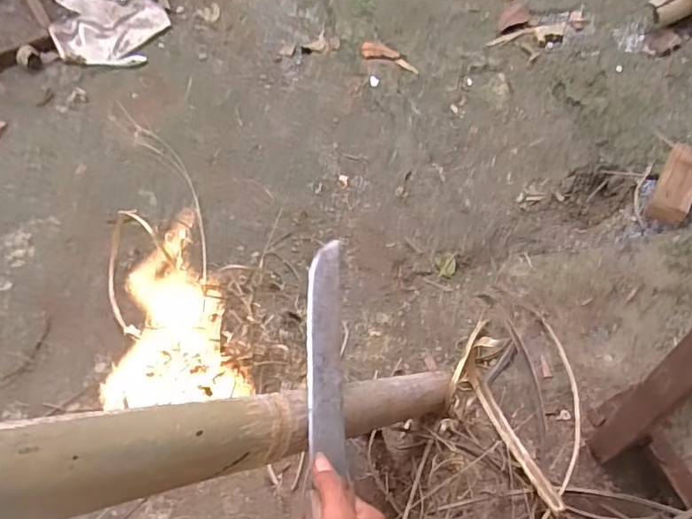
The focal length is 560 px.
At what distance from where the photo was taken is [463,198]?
0.988 meters

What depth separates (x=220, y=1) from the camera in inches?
54.32

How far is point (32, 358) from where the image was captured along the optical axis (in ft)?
2.969

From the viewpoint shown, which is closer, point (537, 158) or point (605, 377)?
point (605, 377)

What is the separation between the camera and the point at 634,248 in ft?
2.957

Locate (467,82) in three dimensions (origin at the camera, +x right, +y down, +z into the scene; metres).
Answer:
(0.249, -0.343, 1.156)

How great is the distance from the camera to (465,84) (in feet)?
3.786

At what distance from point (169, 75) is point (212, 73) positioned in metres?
0.086

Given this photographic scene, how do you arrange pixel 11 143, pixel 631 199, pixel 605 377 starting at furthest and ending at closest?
pixel 11 143, pixel 631 199, pixel 605 377

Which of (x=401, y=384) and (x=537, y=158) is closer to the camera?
(x=401, y=384)

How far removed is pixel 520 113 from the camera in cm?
109.3

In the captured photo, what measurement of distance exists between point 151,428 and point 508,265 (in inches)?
27.65

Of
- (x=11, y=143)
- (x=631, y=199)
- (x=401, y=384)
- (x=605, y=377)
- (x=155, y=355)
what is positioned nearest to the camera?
(x=401, y=384)

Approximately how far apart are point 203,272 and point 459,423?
19.06 inches

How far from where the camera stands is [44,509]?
27.6 centimetres

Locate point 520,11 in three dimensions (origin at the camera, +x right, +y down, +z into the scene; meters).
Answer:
(0.386, -0.525, 1.266)

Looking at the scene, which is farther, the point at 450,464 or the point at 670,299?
the point at 670,299

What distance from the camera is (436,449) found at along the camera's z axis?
2.347 feet

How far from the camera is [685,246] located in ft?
2.896

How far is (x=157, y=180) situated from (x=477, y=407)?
2.295 ft

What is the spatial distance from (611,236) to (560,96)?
1.089 ft

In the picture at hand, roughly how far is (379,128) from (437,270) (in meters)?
0.328

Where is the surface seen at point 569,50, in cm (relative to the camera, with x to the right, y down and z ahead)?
(47.3, -42.7, 119.3)
